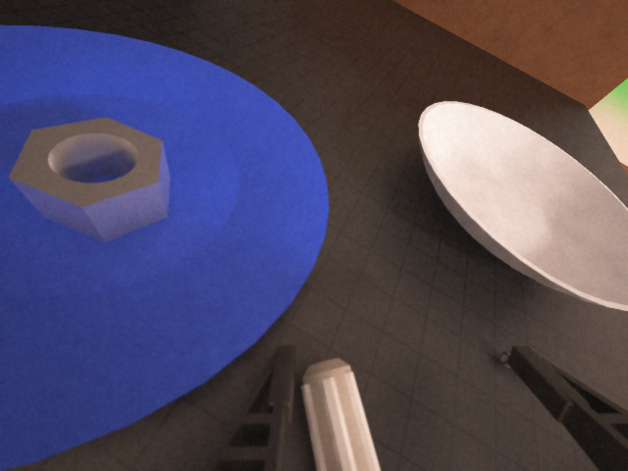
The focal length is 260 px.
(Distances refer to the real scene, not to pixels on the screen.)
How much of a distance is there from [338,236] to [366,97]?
161 millimetres

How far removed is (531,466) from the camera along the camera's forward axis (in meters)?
0.097

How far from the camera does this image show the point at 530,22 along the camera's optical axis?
0.434 m

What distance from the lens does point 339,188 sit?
152 millimetres

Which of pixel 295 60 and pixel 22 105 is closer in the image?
pixel 22 105

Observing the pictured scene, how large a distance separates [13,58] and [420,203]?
22.3cm

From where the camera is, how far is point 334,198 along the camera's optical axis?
0.480ft

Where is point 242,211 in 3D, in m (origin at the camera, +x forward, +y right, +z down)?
(0.116, -0.032, -0.011)

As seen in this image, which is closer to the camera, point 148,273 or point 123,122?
point 148,273

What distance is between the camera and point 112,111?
12.9 cm

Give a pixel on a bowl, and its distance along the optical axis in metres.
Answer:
[528,201], 0.202 metres

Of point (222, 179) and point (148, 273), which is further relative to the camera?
point (222, 179)

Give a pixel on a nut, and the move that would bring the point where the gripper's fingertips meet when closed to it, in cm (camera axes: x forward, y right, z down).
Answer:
(90,162), offset (1.1, -11.8, -7.0)

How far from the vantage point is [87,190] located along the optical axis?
8.1cm

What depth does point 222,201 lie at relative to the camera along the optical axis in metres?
0.118

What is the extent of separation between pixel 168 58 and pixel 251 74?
61mm

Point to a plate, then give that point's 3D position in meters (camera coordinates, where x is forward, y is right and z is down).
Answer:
(162, 277), at (0.092, -0.054, 0.015)

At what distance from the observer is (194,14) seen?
0.222m

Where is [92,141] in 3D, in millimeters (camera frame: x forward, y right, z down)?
(95, -82, -35)

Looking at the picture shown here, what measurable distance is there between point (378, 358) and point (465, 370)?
1.64 inches
